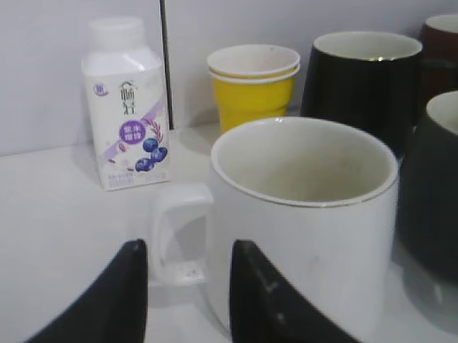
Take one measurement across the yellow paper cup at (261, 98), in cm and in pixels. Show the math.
Physical size ≈ 5.6 cm
Endpoints: (217, 102), (291, 96)
Size in the image = √((291 - 217)² + (102 - 96)²) = 74 px
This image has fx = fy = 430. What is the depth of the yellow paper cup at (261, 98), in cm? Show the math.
Depth = focal length · physical size / size in the image = 430 · 5.6 / 74 = 32.5 cm
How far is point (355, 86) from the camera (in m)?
0.329
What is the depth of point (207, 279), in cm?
22.1
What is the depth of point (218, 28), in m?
0.402
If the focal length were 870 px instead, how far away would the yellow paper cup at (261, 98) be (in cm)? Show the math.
Depth = focal length · physical size / size in the image = 870 · 5.6 / 74 = 65.8 cm
